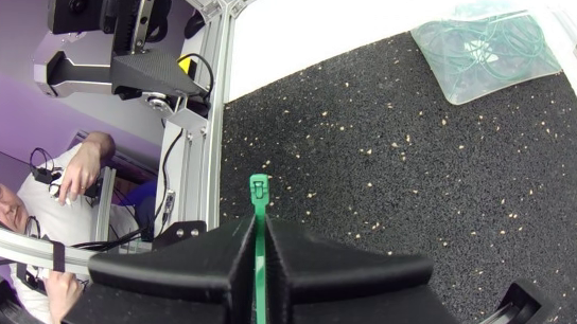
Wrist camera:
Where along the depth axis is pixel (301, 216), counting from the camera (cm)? Roughly 29.7 centimeters.
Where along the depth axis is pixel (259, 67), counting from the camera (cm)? Roughly 43.7 centimeters.
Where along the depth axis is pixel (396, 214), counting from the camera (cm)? Roughly 24.1 centimeters.
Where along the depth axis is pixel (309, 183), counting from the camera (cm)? Roughly 30.7 centimeters.
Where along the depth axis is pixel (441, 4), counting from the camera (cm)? Roughly 27.6 centimeters.
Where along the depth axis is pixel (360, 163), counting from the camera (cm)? Roughly 28.0 centimeters.
